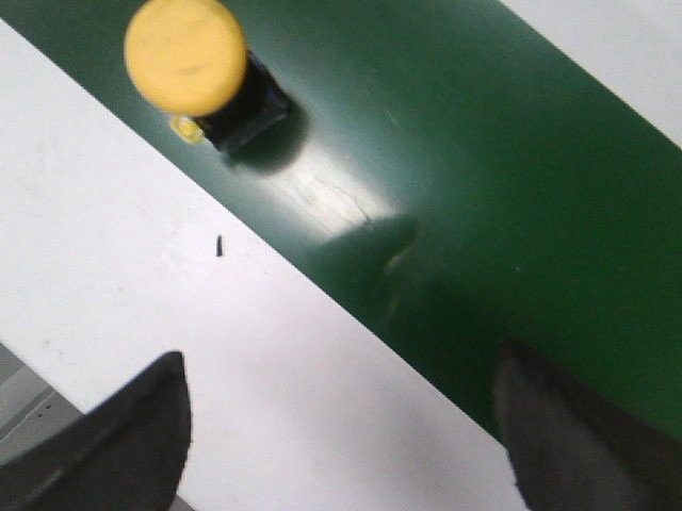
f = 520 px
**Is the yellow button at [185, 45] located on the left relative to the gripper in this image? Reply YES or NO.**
YES

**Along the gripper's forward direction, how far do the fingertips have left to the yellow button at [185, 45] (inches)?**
1.9 in

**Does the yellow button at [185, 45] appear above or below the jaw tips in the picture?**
above

